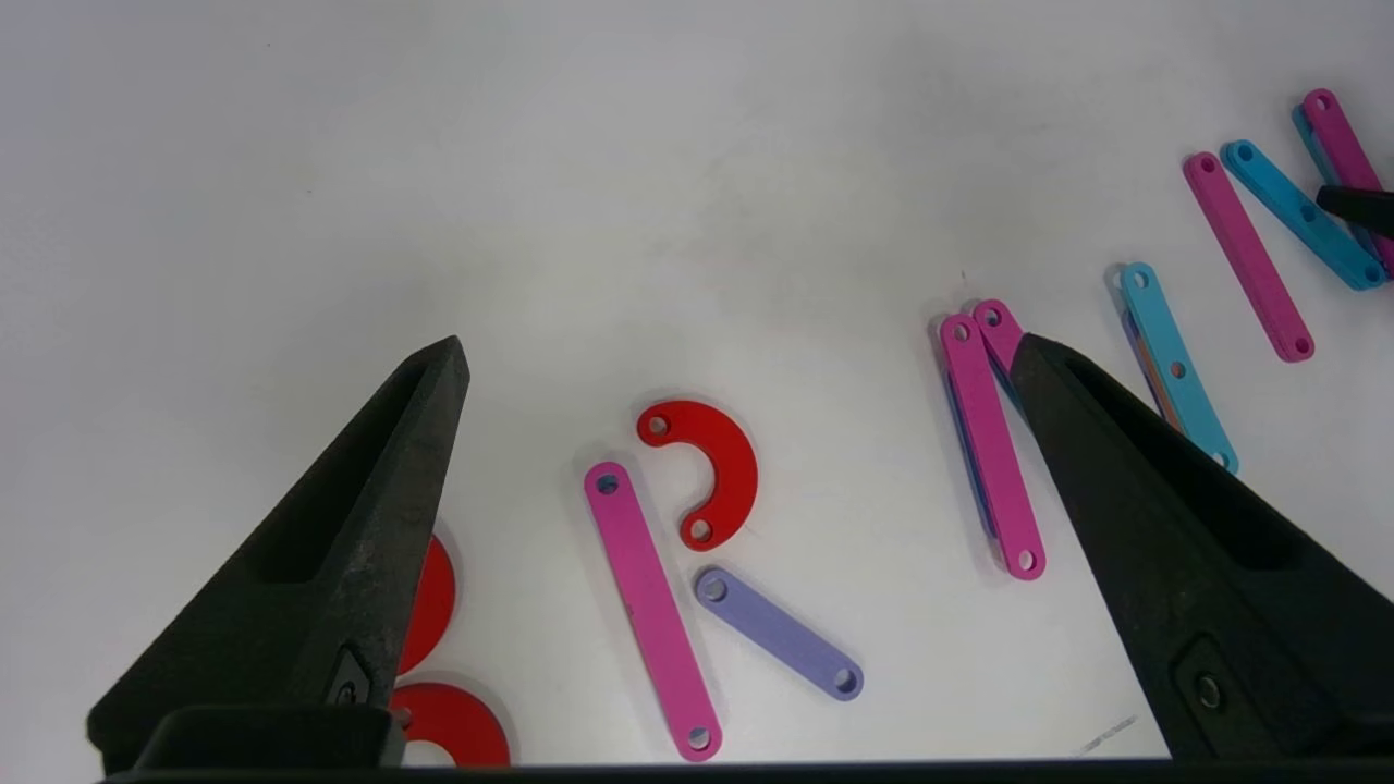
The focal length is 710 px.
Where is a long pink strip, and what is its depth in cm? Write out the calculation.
Pixel: (965, 355)
Endpoints: (952, 316), (1029, 579)
Span in pixels = √((1029 - 952)² + (579 - 316)²) = 274 px
Physical span ≈ 12.9 cm
Depth = focal length × physical span / span in pixels = 710 × 12.9 / 274 = 33.4 cm
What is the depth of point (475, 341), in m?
0.31
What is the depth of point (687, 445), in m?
0.32
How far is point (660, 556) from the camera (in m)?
0.31
